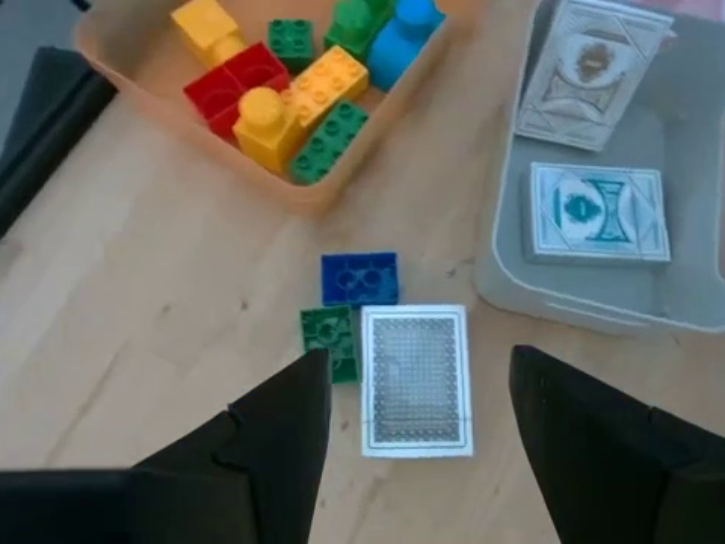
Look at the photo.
The green brick located at <328, 327> appears at a camera distance of 30.0 cm.
The z-distance from the camera to the blue brick located at <360, 278> is 31.2 cm.
Relative to the camera, the spot at <435, 352> sits at a depth of 30.1 cm.
Taking depth into account, the green brick located at <328, 327> and the spot at <98, 313> are 15.3 cm apart.
From the viewpoint of this photo, the spot at <496, 292> is 29.0 cm away.
